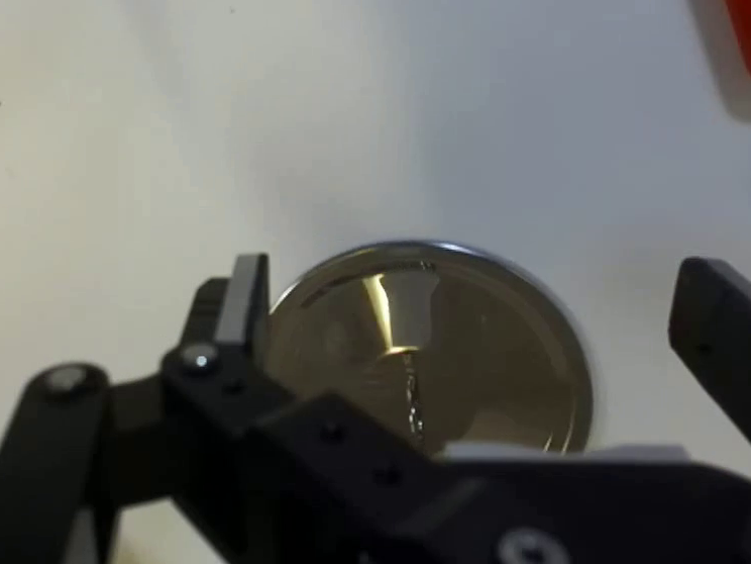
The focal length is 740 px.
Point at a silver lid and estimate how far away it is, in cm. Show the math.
Pixel: (415, 327)
Endpoints: (297, 282), (592, 413)
Apparent size = √((592 - 297)² + (413 - 282)²) = 323 px
Physical size ≈ 9.4 cm
Depth = focal length × physical size / apparent size = 740 × 9.4 / 323 = 21.5 cm
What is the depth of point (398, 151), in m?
0.20
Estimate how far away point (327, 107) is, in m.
0.20
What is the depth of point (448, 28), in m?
0.19
